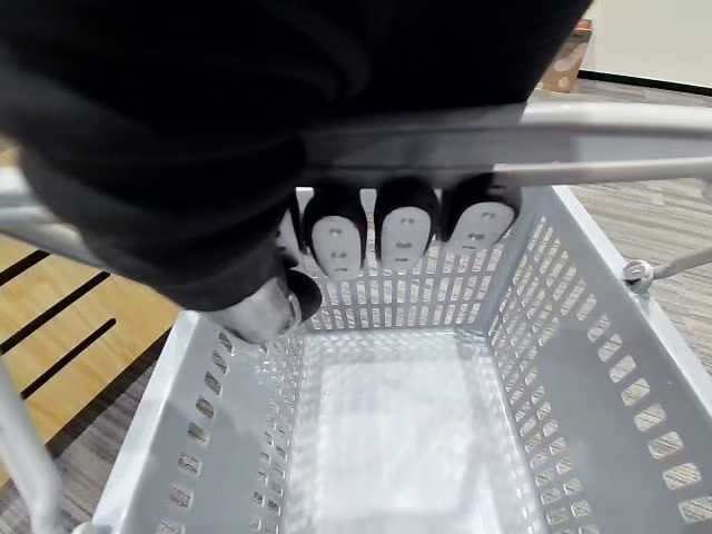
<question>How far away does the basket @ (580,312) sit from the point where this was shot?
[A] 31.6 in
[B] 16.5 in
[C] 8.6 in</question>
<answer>[C]</answer>
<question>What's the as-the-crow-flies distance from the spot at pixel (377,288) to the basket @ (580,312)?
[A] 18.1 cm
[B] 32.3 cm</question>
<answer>[A]</answer>
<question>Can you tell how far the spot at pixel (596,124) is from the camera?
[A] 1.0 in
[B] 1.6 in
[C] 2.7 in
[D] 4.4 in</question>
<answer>[C]</answer>
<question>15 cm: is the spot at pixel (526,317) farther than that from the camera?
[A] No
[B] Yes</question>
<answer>[B]</answer>
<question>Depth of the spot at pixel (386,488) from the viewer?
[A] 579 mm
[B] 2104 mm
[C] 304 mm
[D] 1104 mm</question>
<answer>[C]</answer>
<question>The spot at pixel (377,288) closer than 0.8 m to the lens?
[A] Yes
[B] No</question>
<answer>[A]</answer>
